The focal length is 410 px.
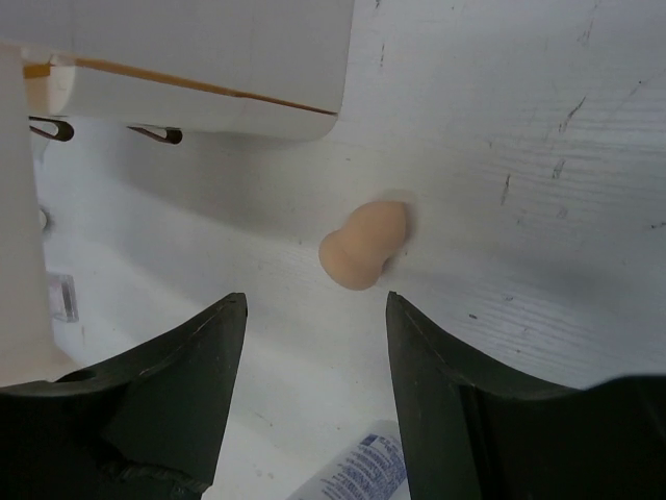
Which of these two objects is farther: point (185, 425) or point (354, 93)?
point (354, 93)

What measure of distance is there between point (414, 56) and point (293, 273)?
0.161 m

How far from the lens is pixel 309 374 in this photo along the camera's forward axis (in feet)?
0.989

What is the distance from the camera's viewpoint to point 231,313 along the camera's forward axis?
0.126 m

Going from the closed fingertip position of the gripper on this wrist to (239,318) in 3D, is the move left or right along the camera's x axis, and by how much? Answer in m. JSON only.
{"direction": "left", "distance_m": 0.026}

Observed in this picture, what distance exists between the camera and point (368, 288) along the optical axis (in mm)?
260

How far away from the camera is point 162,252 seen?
0.400 meters

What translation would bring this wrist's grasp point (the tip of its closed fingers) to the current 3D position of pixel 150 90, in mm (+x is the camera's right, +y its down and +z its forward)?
(-68, -84, 14)

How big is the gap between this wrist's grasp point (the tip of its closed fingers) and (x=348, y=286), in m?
0.083

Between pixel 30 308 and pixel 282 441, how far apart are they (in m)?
0.226

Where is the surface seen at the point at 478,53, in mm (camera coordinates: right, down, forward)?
(72, -101, 201)

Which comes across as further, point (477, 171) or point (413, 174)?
point (413, 174)

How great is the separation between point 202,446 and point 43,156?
23.61 inches

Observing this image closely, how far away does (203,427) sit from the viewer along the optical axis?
10.1 cm

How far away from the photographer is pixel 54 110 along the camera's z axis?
150 mm

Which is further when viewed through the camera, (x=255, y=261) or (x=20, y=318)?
(x=255, y=261)

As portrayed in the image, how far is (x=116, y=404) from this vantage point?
0.060 metres

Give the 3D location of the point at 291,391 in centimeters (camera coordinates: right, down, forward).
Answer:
(-3.2, 10.5, 31.6)

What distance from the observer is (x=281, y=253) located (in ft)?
0.991

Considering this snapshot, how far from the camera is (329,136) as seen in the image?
10.33 inches

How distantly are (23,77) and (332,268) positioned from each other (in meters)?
0.155

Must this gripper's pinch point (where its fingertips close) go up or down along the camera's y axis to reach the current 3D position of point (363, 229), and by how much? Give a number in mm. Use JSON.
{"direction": "up", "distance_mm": 31}

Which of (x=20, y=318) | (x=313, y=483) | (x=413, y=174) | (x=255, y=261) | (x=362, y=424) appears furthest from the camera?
(x=255, y=261)

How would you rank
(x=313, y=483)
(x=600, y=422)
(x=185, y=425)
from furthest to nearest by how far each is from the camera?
(x=313, y=483)
(x=185, y=425)
(x=600, y=422)

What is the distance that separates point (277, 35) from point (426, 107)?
0.281 feet

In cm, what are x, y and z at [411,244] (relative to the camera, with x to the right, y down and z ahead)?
(4.6, -0.7, 23.8)

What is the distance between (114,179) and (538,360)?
43.2 cm
